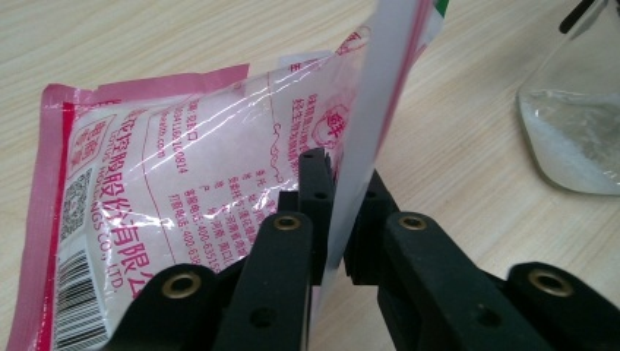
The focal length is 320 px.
**Question:** i need the depth for pixel column 65, row 271
Give it in centimetres. Format: JSON
**Answer:** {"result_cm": 10.0}

**Question:** In the actual world, pixel column 72, row 272 is how far from pixel column 146, row 44? Give it in centimetres. Format: JSON
**Answer:** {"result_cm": 15.0}

**Question:** Does pixel column 303, row 53 appear closer to the camera than pixel column 72, row 272 in this picture? Format: JSON
**Answer:** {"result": false}

**Question:** What is the Euclidean distance between pixel column 303, row 53 and pixel column 337, row 319? Give it in centimetres. Format: JSON
**Answer:** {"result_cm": 15.1}

**Question:** Which is closer to the camera if you compare pixel column 337, row 319 and pixel column 506, row 224? Format: JSON
**Answer:** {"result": "pixel column 337, row 319"}

**Question:** need distance pixel column 506, row 224 to pixel column 65, row 271
Give it in centimetres. Format: JSON
**Answer:** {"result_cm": 17.7}

**Question:** Let me know the depth of pixel column 146, row 44. Give it in centimetres. Format: JSON
**Answer:** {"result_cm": 19.6}

